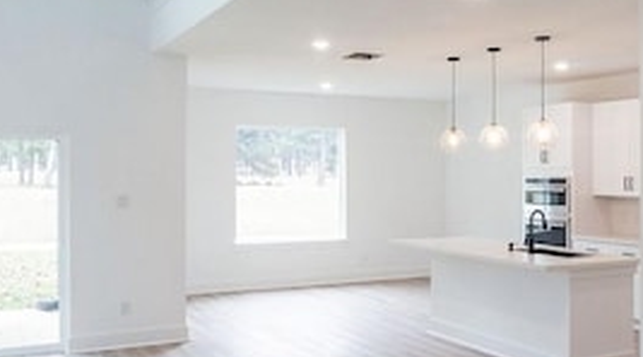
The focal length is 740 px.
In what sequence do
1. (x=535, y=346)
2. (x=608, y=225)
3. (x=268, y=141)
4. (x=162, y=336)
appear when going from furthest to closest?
(x=268, y=141)
(x=608, y=225)
(x=162, y=336)
(x=535, y=346)

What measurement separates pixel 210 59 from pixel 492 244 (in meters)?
3.32

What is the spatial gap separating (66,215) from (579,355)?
4.44m

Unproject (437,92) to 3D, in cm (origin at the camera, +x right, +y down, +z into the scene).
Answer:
(162, -117, 1041)

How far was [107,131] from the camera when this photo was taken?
6.67m

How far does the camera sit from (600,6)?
486 cm

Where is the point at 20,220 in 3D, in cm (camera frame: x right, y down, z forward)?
(-262, 38, 642)

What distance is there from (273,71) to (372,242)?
145 inches

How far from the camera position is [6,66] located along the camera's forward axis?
6.31 metres

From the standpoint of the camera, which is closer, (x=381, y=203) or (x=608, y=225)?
(x=608, y=225)

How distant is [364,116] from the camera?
429 inches

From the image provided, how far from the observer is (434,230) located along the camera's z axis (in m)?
11.4

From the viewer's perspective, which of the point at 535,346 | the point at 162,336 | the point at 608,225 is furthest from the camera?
the point at 608,225

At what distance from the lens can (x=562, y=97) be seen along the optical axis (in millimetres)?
9227

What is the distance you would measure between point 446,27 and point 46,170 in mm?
3639

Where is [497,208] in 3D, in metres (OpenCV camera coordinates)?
(2.49, 0.44, 10.40)

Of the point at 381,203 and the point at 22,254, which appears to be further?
the point at 381,203

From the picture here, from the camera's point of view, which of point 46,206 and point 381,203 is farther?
point 381,203

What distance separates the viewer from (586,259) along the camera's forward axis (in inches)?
221

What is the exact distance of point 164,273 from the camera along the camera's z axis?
6867 mm

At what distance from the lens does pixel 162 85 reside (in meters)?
6.91

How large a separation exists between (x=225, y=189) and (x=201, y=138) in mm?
741

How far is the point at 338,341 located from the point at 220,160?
12.7ft
